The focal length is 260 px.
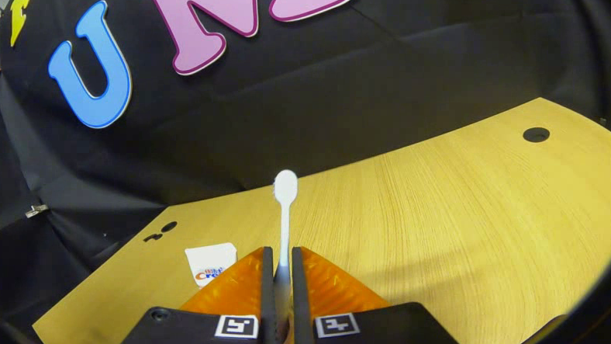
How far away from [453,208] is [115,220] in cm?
96.8

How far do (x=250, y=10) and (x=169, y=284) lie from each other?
0.534m

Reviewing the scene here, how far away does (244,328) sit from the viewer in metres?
0.067

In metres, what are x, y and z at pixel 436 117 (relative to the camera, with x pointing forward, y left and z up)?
(0.420, -0.252, 0.107)

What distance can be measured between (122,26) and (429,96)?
0.623 m

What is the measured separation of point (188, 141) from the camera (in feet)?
1.650

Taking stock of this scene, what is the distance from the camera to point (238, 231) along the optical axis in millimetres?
440

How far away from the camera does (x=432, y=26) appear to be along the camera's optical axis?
12.22 inches

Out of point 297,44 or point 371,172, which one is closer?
point 297,44

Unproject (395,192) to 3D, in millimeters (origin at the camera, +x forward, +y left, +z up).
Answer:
(360, -136, -37)

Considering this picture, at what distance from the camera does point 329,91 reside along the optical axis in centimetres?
40.5

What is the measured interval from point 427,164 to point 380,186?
0.302ft

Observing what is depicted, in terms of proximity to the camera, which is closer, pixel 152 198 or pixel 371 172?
pixel 371 172

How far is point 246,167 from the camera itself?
21.26 inches

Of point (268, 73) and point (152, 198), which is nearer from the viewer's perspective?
point (268, 73)

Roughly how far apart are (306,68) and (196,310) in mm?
397

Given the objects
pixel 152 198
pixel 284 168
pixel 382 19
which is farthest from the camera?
pixel 152 198

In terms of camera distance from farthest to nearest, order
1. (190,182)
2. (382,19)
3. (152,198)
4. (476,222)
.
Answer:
1. (152,198)
2. (190,182)
3. (382,19)
4. (476,222)

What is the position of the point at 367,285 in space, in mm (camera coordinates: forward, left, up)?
(230, -67, -134)

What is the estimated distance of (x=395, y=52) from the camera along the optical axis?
0.349 metres

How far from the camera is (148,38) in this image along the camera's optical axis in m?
0.340

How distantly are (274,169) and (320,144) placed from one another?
0.124m

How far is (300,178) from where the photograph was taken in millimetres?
540
